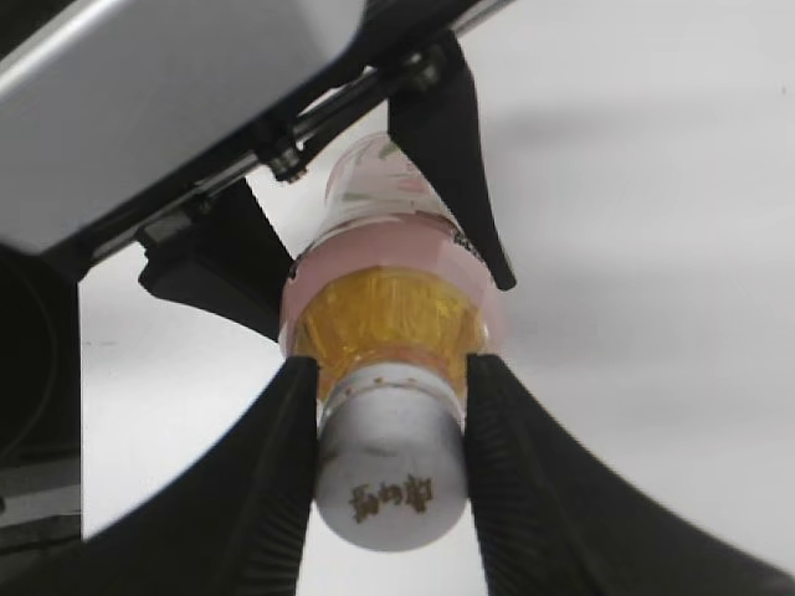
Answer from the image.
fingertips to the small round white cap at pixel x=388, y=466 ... 2.1 cm
